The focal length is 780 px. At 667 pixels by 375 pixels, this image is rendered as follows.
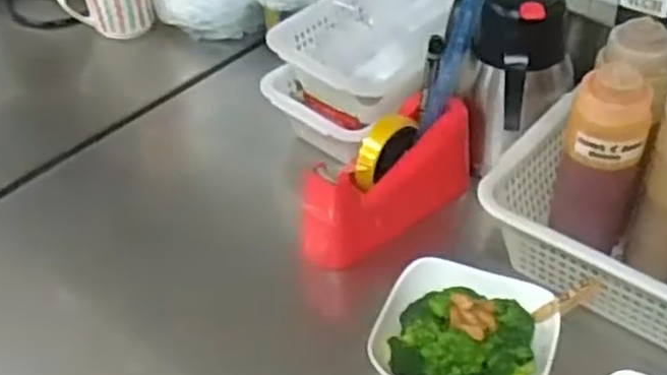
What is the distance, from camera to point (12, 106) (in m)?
1.30

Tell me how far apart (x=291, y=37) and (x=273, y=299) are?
0.36m

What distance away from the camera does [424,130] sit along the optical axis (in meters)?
0.79

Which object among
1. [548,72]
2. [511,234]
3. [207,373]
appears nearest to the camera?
[511,234]

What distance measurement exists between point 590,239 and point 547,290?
0.200 ft

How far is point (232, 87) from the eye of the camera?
103.1cm

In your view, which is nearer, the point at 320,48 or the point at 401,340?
the point at 401,340

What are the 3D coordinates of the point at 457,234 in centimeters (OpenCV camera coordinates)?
(14.6, 5.5, 91.0)

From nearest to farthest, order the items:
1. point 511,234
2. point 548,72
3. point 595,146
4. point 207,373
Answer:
point 595,146
point 511,234
point 548,72
point 207,373

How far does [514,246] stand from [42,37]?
88.0 centimetres

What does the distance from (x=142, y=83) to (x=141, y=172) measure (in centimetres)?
19.4

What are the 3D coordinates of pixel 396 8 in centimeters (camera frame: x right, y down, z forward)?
(7.1, -19.8, 88.2)

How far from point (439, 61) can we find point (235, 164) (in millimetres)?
363

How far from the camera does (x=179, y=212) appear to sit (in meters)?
1.01

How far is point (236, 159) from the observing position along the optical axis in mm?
1036

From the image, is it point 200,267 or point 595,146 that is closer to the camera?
point 595,146

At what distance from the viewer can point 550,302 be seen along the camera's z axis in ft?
2.21

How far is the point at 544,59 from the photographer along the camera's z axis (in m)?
0.79

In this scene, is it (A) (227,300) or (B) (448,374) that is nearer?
(B) (448,374)

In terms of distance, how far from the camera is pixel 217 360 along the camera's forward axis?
39.77 inches

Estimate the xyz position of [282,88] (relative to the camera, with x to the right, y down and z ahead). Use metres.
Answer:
(-0.056, -0.109, 0.891)

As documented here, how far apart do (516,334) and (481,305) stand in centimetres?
3.9

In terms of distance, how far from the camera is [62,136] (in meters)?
1.35
